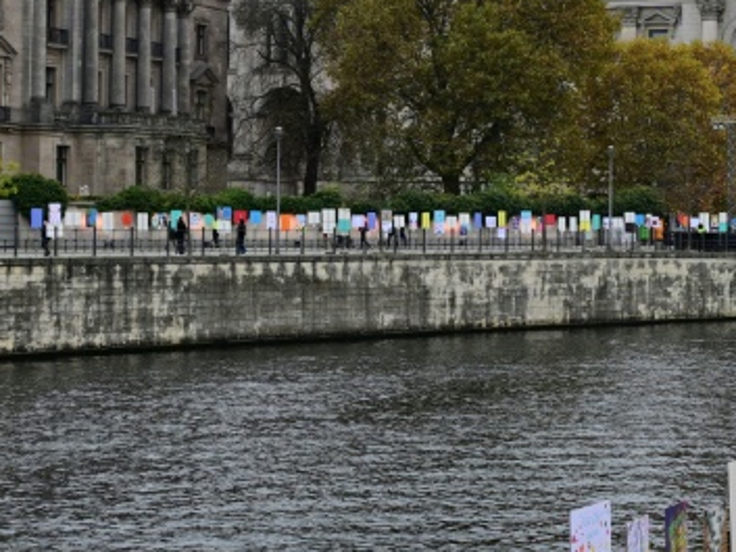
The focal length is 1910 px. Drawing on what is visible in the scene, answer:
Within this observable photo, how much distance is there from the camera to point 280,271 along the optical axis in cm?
7521

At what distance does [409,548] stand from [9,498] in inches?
357

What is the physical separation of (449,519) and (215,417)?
16206 millimetres

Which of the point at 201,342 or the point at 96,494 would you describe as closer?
the point at 96,494

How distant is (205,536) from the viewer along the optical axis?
110ft

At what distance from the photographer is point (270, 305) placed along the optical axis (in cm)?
7458

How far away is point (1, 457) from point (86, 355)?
25.2 m

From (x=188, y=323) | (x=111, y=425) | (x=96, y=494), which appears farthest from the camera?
(x=188, y=323)

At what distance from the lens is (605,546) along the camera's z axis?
19089 mm

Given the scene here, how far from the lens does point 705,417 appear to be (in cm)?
5068

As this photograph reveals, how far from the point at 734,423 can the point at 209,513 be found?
18.4 meters

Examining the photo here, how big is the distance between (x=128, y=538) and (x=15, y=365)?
30.9 meters

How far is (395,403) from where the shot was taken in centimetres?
5419

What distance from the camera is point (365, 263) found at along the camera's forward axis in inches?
3117

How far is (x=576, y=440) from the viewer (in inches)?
1809

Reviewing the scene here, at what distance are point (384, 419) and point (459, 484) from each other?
11.2 meters

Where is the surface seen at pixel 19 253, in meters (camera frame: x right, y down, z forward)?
(-13.12, -0.87, 72.30)

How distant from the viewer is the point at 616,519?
34.4 m

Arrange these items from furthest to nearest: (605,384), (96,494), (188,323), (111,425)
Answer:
(188,323) > (605,384) > (111,425) > (96,494)

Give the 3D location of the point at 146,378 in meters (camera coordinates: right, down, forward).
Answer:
(-6.89, 3.18, 59.87)

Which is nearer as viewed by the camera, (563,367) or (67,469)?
(67,469)

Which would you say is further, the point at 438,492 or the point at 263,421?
the point at 263,421

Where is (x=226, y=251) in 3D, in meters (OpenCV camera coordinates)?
(-5.78, -1.02, 78.05)
